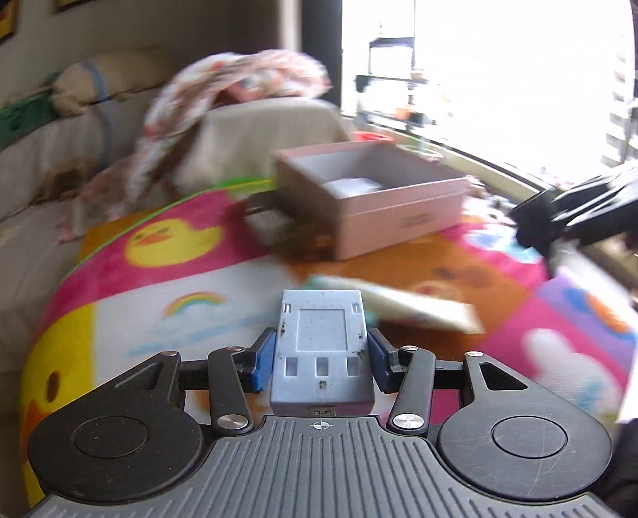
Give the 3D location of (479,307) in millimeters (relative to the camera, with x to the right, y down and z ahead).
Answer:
(144, 40, 240)

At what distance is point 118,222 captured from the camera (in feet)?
1.265

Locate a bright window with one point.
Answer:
(498,79)

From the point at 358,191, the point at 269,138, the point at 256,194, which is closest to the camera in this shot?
the point at 358,191

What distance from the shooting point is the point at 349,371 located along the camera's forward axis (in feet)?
0.386

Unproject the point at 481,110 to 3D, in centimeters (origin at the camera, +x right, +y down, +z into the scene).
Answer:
(134.3, -126.8, 197.0)

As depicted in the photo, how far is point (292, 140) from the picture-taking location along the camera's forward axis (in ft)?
1.633

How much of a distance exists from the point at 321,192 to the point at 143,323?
210mm

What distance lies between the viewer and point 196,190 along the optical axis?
17.43 inches

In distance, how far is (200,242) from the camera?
0.324 meters

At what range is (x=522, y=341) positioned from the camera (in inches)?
8.00

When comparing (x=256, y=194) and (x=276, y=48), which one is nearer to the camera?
(x=256, y=194)

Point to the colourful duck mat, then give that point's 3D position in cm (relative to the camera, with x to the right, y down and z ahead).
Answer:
(179, 239), at (-16.7, -2.9, 32.8)

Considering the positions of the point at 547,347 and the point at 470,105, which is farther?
the point at 470,105

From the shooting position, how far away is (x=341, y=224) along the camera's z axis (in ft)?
0.911

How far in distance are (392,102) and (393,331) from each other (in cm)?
287.2

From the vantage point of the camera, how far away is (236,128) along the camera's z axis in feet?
1.453

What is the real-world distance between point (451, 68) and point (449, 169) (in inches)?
96.68

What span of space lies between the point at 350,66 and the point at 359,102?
3.020 feet
